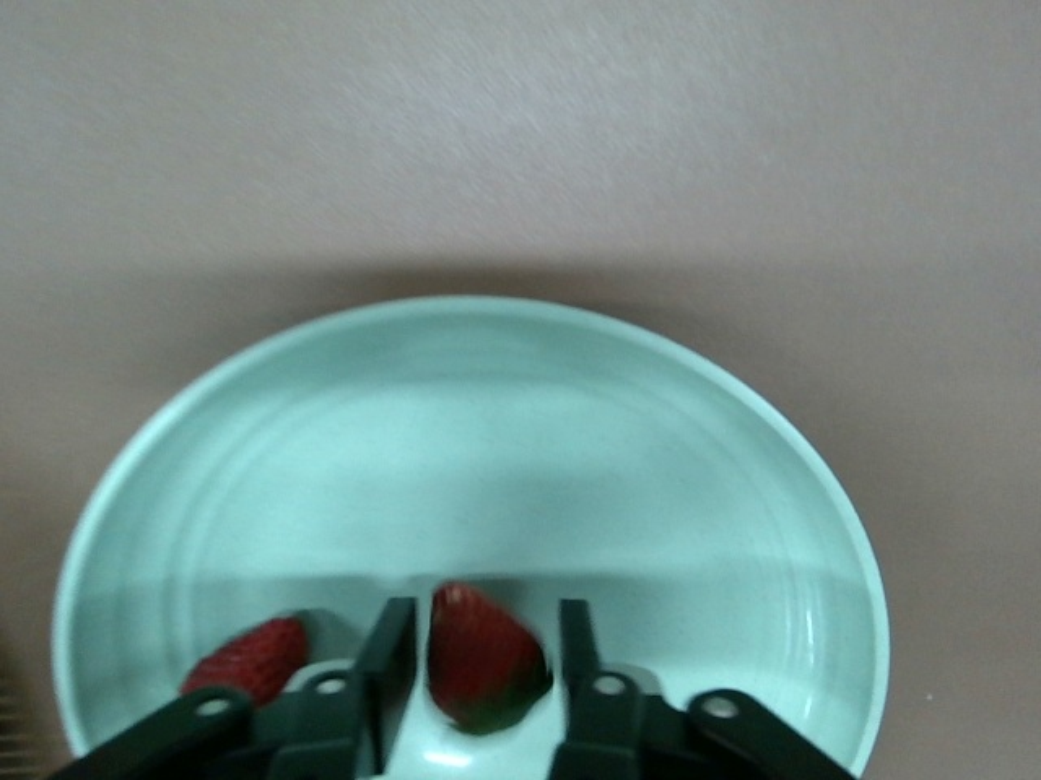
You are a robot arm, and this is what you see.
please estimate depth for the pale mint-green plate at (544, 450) 16 centimetres
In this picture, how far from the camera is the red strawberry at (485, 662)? 14 centimetres
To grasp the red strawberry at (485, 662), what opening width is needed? 3 centimetres
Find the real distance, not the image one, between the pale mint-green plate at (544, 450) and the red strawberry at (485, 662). 5 centimetres
